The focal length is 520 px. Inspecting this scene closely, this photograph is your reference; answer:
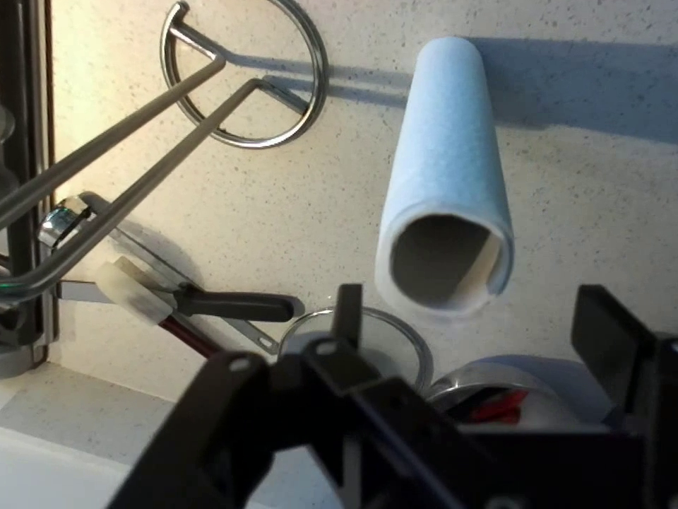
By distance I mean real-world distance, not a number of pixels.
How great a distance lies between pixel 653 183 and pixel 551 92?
0.12 meters

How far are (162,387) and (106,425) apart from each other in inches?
2.95

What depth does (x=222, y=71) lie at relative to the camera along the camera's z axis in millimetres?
442

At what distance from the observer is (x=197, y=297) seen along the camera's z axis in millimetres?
575

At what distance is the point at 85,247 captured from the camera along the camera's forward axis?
21.5cm

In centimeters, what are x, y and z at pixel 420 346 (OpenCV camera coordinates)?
(9.2, 10.3, 57.5)

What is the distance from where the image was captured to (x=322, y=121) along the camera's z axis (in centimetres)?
45.2

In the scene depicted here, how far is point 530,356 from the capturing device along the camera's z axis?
1.844 feet

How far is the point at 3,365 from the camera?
636 mm

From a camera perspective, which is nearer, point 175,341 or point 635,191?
point 635,191

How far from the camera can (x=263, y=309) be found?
563 mm

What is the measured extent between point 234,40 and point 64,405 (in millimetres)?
491

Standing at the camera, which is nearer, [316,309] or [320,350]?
[320,350]

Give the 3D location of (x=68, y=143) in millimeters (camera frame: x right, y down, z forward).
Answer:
(-254, -105, 507)

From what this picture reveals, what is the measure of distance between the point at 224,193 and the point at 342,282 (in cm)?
14.9

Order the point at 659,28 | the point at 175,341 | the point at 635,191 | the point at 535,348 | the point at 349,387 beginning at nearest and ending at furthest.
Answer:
the point at 349,387
the point at 659,28
the point at 635,191
the point at 535,348
the point at 175,341

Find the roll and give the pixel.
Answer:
(449, 141)

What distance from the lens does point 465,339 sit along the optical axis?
0.56 metres
